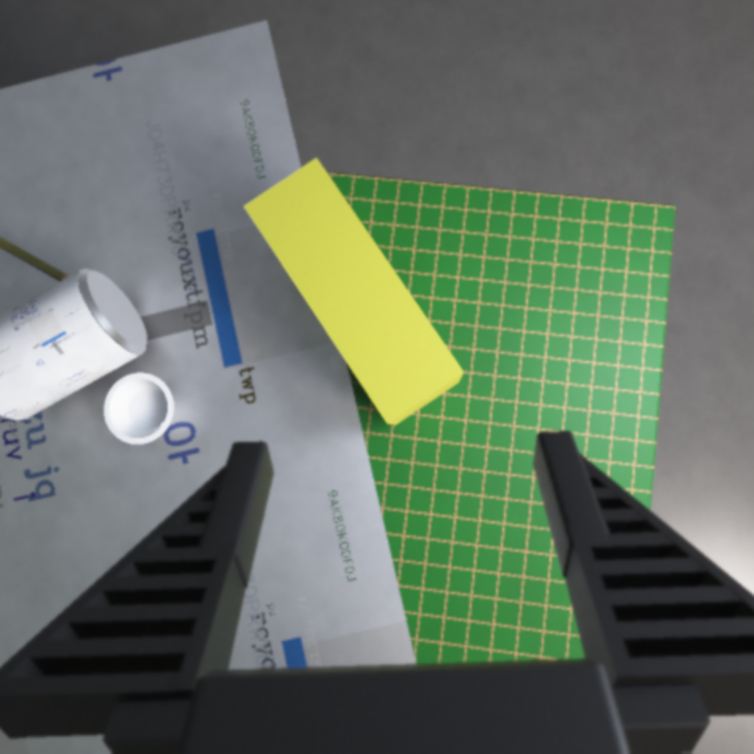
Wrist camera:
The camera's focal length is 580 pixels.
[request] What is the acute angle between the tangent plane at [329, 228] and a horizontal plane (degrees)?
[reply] Approximately 0°.
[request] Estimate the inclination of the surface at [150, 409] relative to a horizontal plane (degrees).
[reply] Approximately 0°.
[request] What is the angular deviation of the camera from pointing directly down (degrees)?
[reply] Approximately 8°.
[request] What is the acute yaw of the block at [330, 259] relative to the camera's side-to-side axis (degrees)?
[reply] Approximately 56°.
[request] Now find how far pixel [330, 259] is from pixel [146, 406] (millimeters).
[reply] Approximately 203 mm.
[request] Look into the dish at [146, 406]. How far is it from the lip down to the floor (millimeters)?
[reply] Approximately 15 mm.
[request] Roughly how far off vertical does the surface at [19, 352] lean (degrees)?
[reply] Approximately 76°.
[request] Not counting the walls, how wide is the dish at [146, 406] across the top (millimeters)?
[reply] Approximately 47 mm.
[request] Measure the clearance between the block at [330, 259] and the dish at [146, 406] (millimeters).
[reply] Approximately 131 mm.
